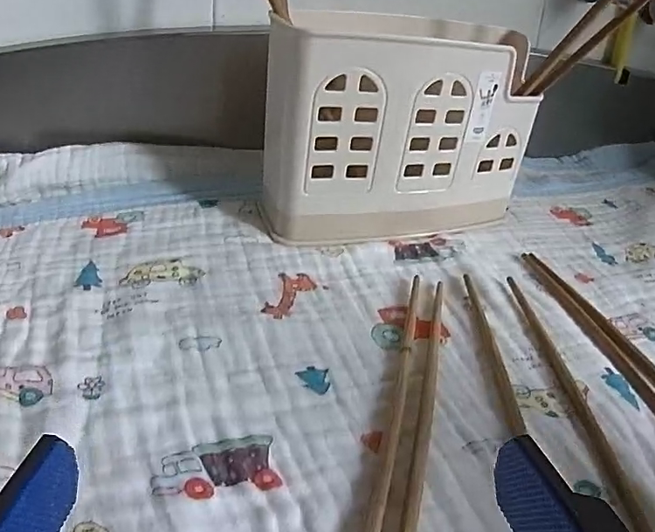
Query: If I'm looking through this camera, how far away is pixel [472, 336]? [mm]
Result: Around 299 millimeters.
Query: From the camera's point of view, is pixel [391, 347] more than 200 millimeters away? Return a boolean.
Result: true
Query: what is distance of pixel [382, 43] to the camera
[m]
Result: 0.285 meters, roughly.
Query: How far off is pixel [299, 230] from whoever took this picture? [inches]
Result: Estimated at 13.8 inches.
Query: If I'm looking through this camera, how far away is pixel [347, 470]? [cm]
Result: Maybe 21.9 centimeters.
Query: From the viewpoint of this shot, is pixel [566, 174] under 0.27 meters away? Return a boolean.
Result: false
